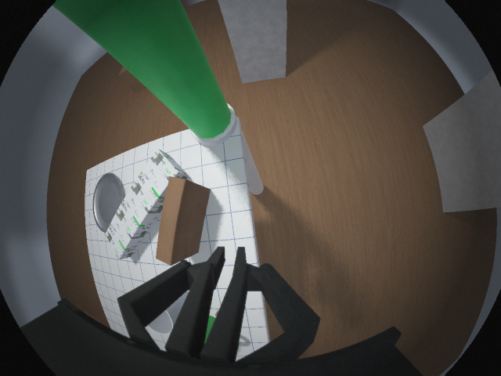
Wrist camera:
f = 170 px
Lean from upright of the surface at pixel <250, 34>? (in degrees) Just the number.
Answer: 0
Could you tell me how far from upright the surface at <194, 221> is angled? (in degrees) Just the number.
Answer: 0
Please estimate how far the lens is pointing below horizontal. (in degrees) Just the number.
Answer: 79
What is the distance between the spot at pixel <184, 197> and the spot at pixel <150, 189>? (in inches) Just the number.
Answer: 4
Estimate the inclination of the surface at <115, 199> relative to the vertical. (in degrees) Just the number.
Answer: 89
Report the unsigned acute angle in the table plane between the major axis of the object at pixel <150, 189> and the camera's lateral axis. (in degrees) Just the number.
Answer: 48
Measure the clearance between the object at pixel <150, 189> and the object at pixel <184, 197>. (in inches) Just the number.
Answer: 1
